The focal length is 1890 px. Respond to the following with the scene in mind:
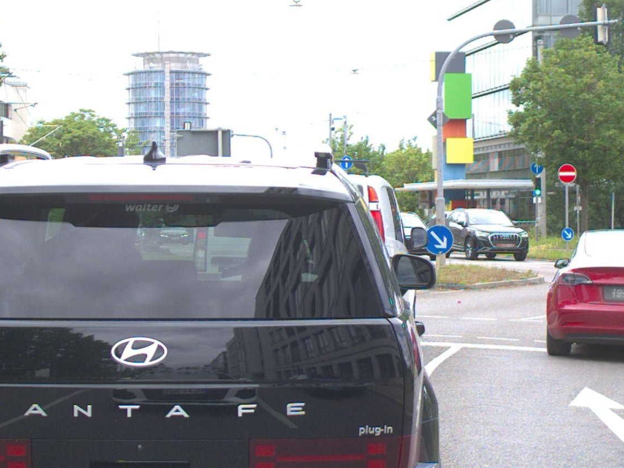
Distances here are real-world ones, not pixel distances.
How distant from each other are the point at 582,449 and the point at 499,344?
10009 millimetres

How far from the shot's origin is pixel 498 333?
24466 millimetres

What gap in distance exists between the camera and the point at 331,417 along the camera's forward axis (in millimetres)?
5435

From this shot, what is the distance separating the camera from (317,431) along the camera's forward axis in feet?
17.6

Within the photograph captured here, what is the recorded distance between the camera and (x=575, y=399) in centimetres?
1598

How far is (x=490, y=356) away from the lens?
20585 mm

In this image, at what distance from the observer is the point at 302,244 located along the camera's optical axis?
214 inches

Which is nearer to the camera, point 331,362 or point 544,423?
point 331,362

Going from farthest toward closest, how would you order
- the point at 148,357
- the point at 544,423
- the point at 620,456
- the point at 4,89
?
the point at 4,89 → the point at 544,423 → the point at 620,456 → the point at 148,357

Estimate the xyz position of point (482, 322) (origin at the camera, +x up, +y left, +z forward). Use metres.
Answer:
(-1.25, -2.41, 26.75)

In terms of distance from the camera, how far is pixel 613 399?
52.5ft

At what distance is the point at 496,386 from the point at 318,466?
11.7 m

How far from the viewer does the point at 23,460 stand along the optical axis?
17.7 ft

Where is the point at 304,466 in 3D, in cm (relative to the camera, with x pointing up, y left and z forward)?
(-66, 2, 540)

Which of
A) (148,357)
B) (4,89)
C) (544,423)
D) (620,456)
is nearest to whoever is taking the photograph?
(148,357)

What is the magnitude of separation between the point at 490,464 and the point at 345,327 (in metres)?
6.21

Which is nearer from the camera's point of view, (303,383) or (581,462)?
(303,383)

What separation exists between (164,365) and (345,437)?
559 millimetres

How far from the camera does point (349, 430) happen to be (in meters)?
5.44

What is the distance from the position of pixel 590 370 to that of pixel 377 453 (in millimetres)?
14242

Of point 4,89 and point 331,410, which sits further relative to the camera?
point 4,89

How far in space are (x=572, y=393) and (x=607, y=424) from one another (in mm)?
2457

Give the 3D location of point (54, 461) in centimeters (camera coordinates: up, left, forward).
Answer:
(-66, 75, 547)
